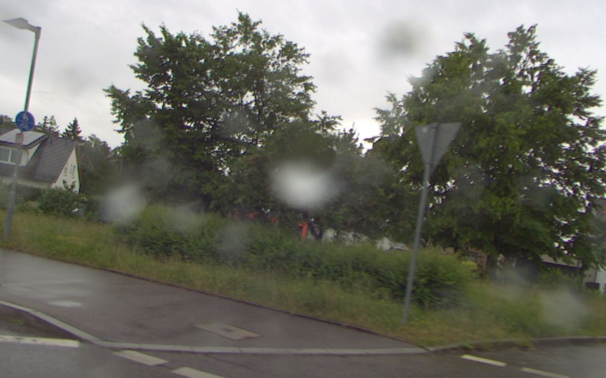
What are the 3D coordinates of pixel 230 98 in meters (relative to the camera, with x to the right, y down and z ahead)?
(-2.93, -3.46, 22.85)

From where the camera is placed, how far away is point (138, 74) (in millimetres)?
20744

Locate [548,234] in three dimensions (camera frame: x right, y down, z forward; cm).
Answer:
(752, 136, 1843)

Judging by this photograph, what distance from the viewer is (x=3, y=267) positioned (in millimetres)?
8084

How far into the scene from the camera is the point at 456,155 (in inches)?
747

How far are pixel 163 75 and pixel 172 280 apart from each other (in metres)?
12.6

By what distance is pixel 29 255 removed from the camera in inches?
393

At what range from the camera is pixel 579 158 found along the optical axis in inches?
783

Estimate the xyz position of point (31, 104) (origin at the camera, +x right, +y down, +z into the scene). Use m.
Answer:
(-5.68, -1.70, 11.64)

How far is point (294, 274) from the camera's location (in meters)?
10.2

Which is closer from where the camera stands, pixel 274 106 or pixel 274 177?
pixel 274 177

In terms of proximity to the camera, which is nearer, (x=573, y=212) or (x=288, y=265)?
(x=288, y=265)

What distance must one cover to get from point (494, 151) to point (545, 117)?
1.86 metres

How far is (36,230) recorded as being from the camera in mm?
11671

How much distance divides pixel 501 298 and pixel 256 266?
4442mm

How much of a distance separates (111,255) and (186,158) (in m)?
8.68

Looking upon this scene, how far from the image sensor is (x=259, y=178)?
11814mm

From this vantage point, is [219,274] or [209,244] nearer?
[219,274]

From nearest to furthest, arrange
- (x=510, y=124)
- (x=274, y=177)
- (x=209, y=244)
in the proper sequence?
1. (x=209, y=244)
2. (x=274, y=177)
3. (x=510, y=124)

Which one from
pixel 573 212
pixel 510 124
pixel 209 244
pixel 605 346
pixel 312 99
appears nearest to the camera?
pixel 605 346

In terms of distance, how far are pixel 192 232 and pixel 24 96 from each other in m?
4.44

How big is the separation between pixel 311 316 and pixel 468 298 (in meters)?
3.15

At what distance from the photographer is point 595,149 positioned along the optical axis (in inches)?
796
